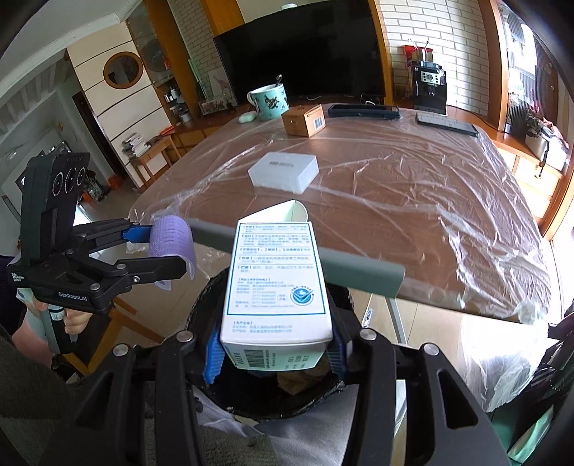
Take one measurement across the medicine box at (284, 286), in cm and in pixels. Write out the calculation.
Actual size ≈ 4.5 cm
Edge pixels: (226, 294), (323, 281)
Size in pixels = √((323 - 226)² + (294 - 281)²) = 98 px
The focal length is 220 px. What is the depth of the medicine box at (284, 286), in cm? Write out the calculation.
Depth = focal length × actual size / size in pixels = 220 × 4.5 / 98 = 10.1 cm
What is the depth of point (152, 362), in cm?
6.5
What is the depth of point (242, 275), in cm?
10.2
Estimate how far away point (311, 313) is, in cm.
8.8
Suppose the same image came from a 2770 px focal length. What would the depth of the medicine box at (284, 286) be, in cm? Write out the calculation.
Depth = focal length × actual size / size in pixels = 2770 × 4.5 / 98 = 127.2 cm
